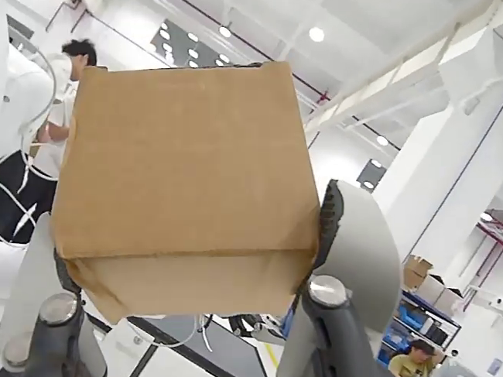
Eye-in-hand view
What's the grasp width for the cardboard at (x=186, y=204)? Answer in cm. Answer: 7.3 centimetres.
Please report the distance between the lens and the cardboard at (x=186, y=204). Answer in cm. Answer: 10.3 centimetres.
